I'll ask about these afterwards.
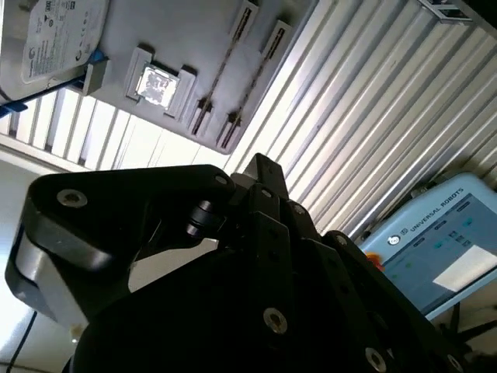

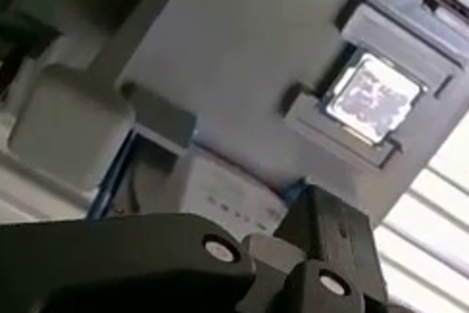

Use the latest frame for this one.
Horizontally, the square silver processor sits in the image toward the right.
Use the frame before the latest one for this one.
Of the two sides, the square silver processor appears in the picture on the left.
